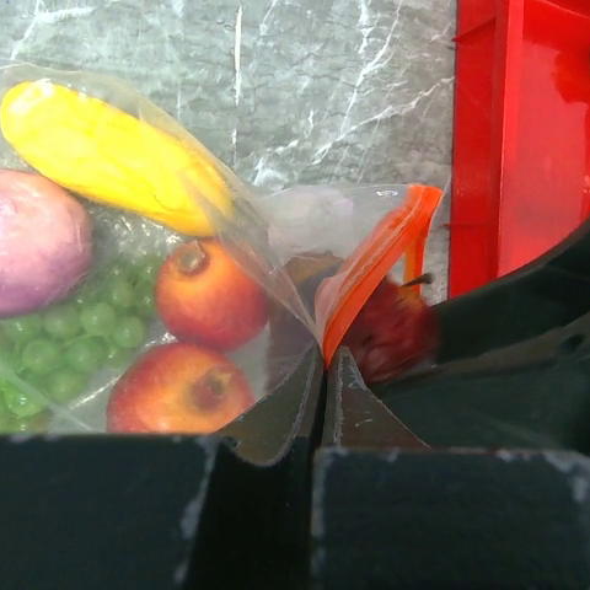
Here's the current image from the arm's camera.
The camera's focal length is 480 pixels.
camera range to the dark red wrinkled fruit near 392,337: 17 cm
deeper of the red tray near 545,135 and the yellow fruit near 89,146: the red tray
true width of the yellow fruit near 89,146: 5 cm
